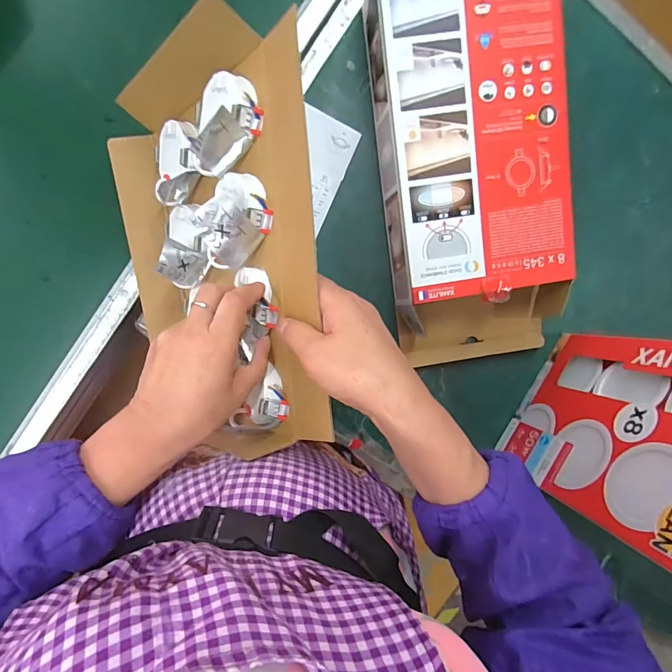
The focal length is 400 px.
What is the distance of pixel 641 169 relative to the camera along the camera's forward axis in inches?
21.29

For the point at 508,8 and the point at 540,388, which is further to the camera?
the point at 540,388

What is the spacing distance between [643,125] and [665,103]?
0.035 meters

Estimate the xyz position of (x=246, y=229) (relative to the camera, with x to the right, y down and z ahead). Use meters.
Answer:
(-0.073, -0.082, 0.324)

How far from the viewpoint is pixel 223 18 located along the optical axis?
31.9 cm

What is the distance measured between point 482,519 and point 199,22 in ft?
1.328

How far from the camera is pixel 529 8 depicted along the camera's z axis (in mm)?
445

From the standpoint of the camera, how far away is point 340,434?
492mm

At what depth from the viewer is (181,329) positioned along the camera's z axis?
278mm

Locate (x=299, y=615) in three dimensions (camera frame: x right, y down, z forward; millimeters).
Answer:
(-20, 145, 196)

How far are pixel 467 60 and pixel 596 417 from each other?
376 millimetres

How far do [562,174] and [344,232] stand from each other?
0.231m

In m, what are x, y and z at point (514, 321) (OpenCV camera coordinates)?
(0.217, -0.014, 0.523)

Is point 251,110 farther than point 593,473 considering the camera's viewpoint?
No

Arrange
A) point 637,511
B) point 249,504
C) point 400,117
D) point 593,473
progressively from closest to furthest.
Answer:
point 249,504 → point 637,511 → point 593,473 → point 400,117

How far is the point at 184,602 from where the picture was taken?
176 millimetres

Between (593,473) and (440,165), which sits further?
(440,165)

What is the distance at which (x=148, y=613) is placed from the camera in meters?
0.166

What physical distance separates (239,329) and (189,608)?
0.170m

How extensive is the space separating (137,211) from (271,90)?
199mm

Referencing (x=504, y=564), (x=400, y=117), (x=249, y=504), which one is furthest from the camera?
(x=400, y=117)

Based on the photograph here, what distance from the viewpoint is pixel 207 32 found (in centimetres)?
32.9

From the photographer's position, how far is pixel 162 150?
1.382ft
